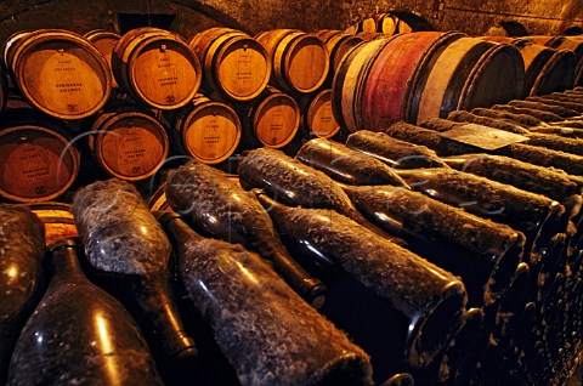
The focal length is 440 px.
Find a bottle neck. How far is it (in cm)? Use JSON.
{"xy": [66, 261], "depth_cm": 48.6}
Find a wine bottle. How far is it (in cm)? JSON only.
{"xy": [383, 279], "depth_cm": 48.3}
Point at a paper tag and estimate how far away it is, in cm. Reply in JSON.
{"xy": [484, 136], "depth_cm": 80.0}
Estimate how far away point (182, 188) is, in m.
0.578
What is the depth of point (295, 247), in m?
0.540
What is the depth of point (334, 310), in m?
0.507
